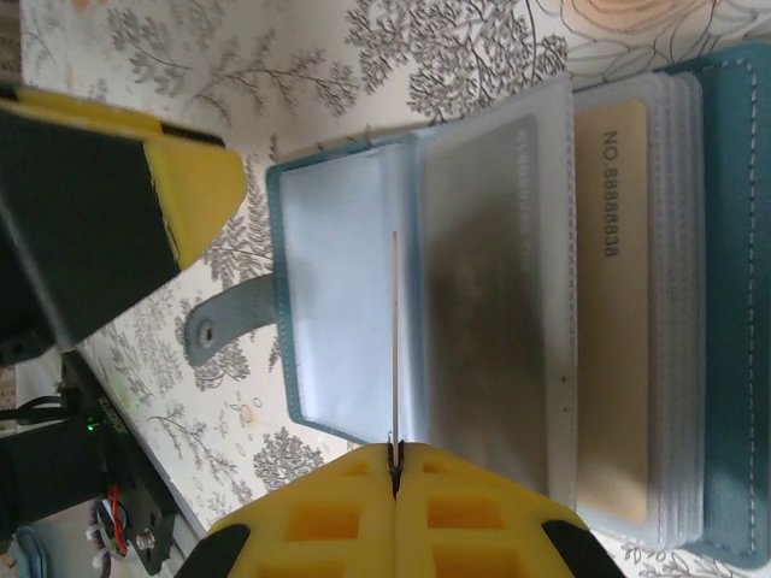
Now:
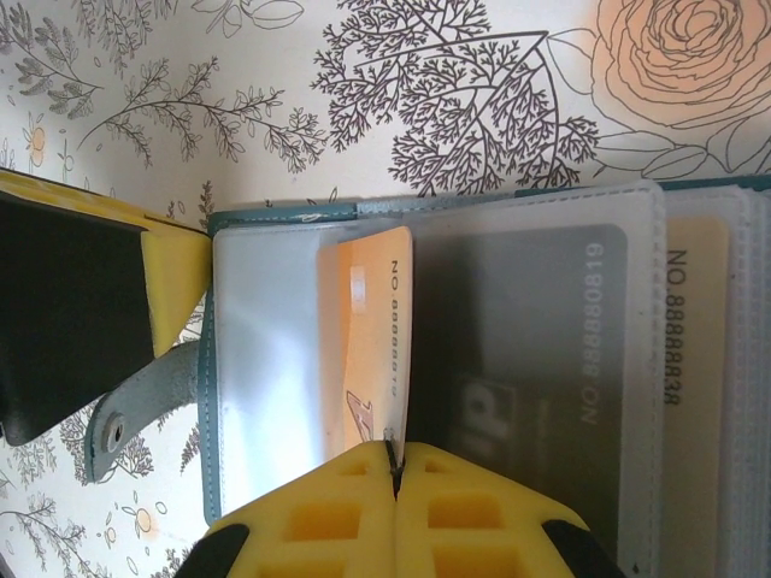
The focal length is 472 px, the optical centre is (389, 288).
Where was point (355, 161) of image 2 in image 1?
[382, 101]
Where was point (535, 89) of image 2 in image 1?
[516, 16]
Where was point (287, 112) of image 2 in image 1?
[328, 67]
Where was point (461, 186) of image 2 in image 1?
[463, 109]
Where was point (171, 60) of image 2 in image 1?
[240, 37]
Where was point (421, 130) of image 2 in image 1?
[429, 66]
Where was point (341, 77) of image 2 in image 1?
[367, 30]
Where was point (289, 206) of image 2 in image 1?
[334, 146]
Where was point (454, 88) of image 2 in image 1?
[453, 26]
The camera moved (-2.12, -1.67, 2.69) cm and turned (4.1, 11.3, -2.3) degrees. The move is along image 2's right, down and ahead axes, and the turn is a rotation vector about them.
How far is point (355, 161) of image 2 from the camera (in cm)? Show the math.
Match in image 1: (382, 101)
Lens distortion: small
Corrected for the turn = (382, 101) rotated by (-4.1, -11.3, 2.3) degrees = (296, 134)
Parallax in x = 296 − 355 = -59 px
Pixels from centre = 296 − 389 = -93 px
Depth = (focal length × move right − pixels from centre × move ahead) ÷ parallax = (472 × (-2.12) − (-93) × 2.69) ÷ (-59) = (-1000.64 − (-250.17)) ÷ (-59) = -750.47 ÷ (-59) = 12.7 cm
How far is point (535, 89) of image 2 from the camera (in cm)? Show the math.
Match in image 1: (516, 16)
Lens distortion: small
Corrected for the turn = (516, 16) rotated by (-4.1, -11.3, 2.3) degrees = (427, 71)
Parallax in x = 427 − 535 = -108 px
Pixels from centre = 427 − 389 = 38 px
Depth = (focal length × move right − pixels from centre × move ahead) ÷ parallax = (472 × (-2.12) − 38 × 2.69) ÷ (-108) = (-1000.64 − 102.22) ÷ (-108) = -1102.86 ÷ (-108) = 10.2 cm
